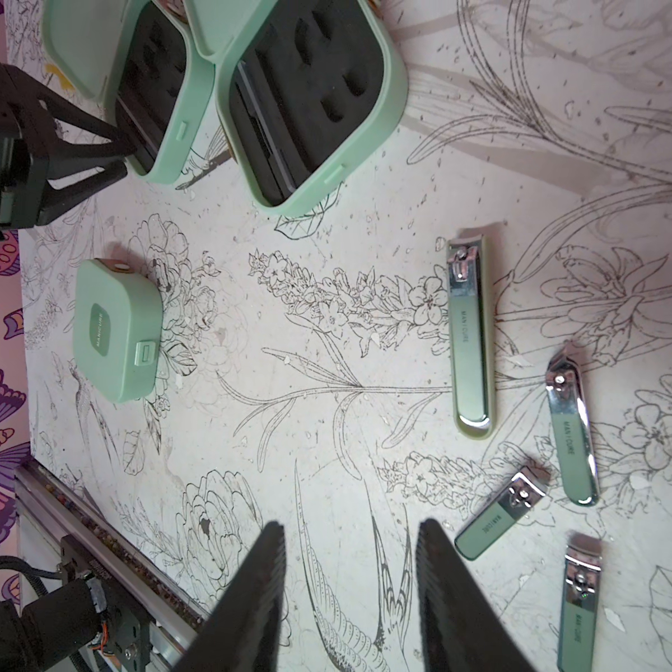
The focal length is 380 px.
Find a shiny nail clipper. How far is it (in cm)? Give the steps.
Position in the image: (468, 288)
Edges: (466, 238), (475, 437)
Size in the image = √((475 − 466)² + (437 − 238)²) = 199 px
Physical size ≈ 8.6 cm
Depth = focal length × physical size / size in the image = 380 × 8.6 / 199 = 16.4 cm
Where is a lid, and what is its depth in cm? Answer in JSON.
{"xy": [80, 24], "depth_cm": 33.3}
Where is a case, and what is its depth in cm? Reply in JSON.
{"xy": [117, 45], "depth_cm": 30.6}
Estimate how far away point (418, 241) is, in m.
0.19
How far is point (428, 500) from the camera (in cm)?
19.7
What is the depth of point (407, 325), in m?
0.20
